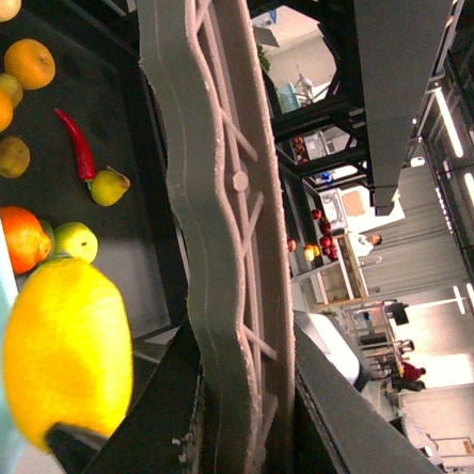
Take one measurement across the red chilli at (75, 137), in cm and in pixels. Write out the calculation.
True span ≈ 13.1 cm
Edges: (66, 113), (90, 178)
Apparent span = √((90 - 66)² + (178 - 113)²) = 69 px
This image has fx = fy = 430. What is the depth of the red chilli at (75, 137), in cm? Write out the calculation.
Depth = focal length × true span / apparent span = 430 × 13.1 / 69 = 81.6 cm
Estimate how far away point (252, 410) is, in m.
0.063
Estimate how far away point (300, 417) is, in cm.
6.9
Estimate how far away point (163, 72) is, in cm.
6.8
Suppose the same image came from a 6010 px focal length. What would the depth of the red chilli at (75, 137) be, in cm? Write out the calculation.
Depth = focal length × true span / apparent span = 6010 × 13.1 / 69 = 1141.0 cm
